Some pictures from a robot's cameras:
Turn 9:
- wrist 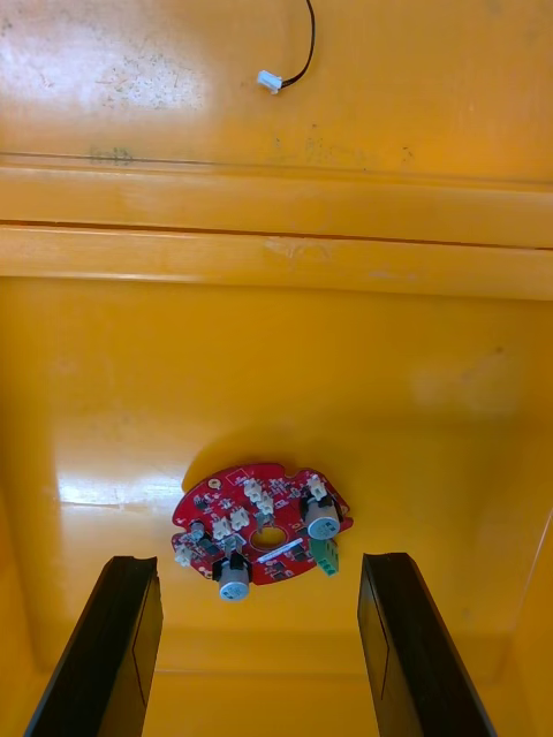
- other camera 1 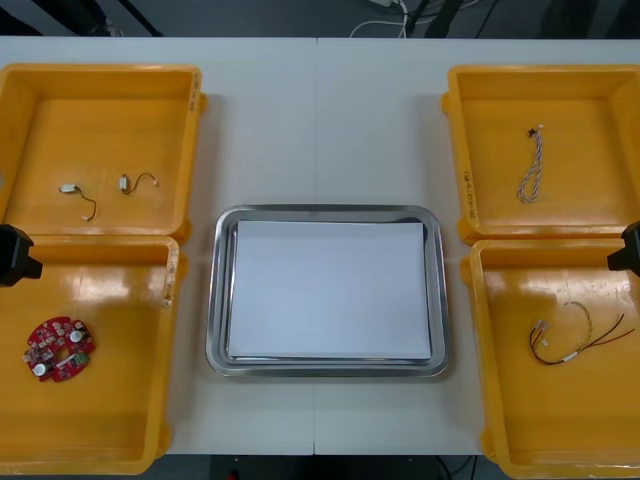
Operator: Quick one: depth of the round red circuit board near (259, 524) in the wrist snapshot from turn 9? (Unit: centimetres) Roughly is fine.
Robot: 23 centimetres.
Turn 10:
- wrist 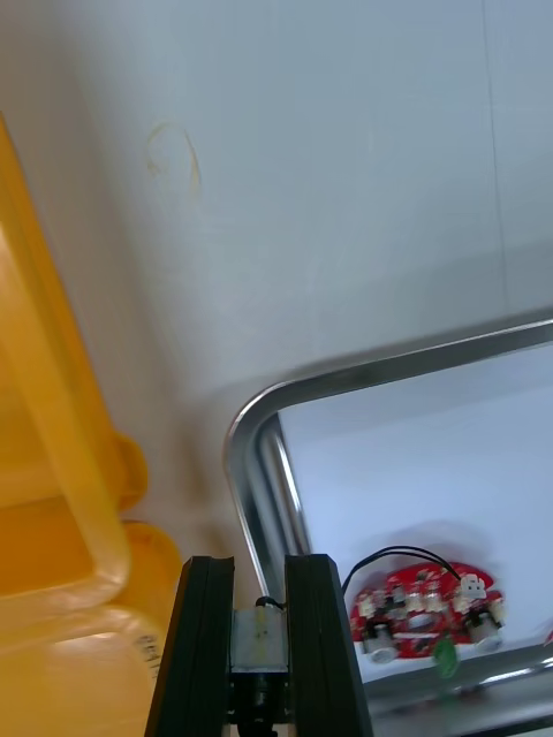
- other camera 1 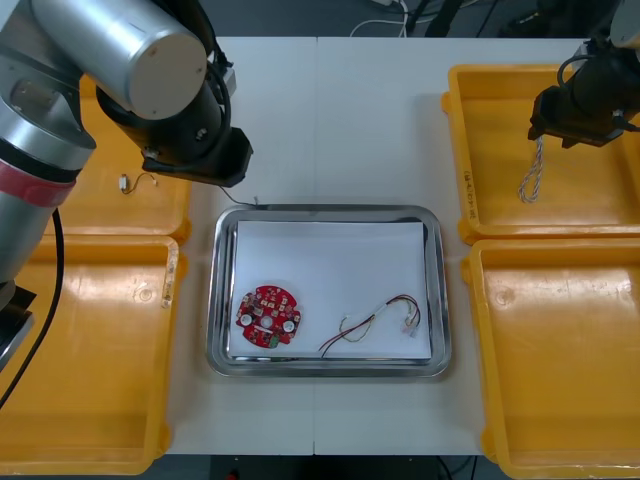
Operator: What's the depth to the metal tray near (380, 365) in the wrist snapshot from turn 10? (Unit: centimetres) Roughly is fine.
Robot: 20 centimetres.
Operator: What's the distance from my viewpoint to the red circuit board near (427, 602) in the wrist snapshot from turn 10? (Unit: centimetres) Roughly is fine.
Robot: 26 centimetres.
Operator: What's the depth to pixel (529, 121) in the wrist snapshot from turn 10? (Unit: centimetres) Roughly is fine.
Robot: 20 centimetres.
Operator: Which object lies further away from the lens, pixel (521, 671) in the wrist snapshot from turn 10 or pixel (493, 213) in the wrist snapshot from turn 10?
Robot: Pixel (521, 671) in the wrist snapshot from turn 10.
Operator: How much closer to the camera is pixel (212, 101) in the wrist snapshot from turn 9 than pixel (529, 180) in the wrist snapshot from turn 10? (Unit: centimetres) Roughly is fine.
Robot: 3 centimetres.
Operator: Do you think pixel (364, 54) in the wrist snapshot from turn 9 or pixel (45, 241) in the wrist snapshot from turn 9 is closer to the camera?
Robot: Pixel (45, 241) in the wrist snapshot from turn 9.
